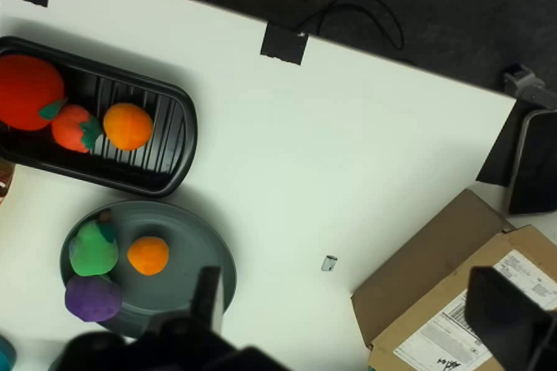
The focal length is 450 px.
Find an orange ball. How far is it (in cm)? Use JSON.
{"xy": [129, 125], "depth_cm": 54.3}
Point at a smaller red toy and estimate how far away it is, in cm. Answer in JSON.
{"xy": [71, 127], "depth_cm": 53.5}
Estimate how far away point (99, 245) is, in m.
0.618
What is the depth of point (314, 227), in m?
0.670
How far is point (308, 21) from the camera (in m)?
1.346
